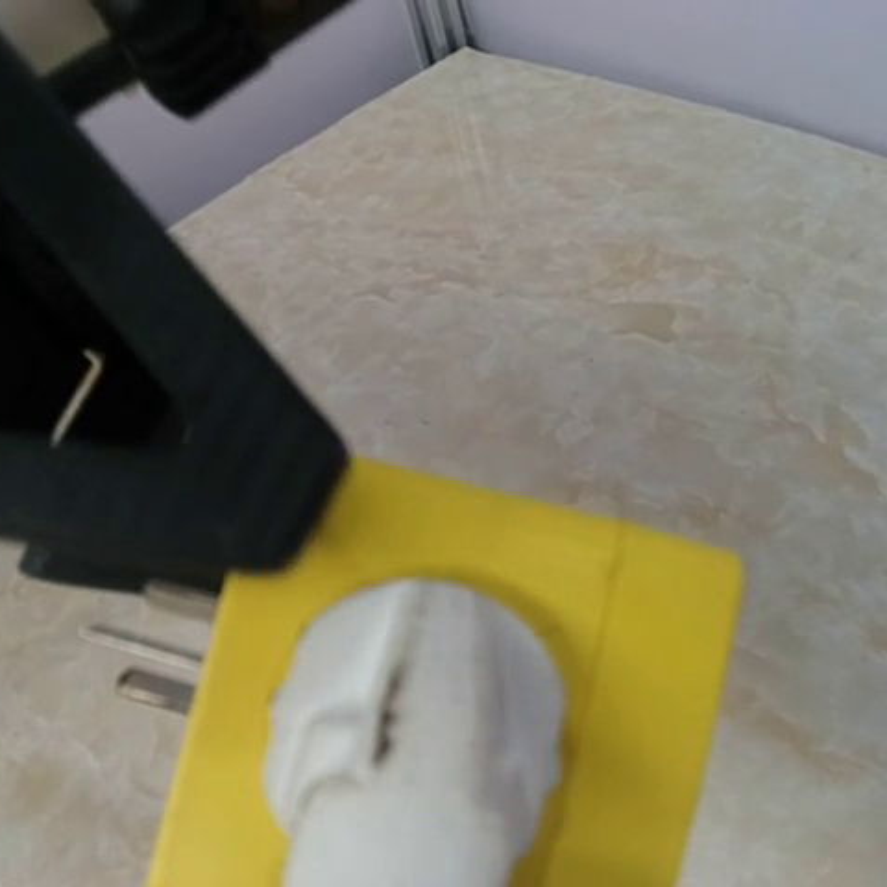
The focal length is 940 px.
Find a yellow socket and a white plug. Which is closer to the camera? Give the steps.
Yellow socket: pixel (653, 638), depth ≈ 10.2 cm
White plug: pixel (413, 730), depth ≈ 8.1 cm
Depths: 8.1 < 10.2
Answer: white plug
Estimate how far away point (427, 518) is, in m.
0.10
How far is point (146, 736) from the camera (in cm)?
35.4
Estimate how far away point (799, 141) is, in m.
0.50
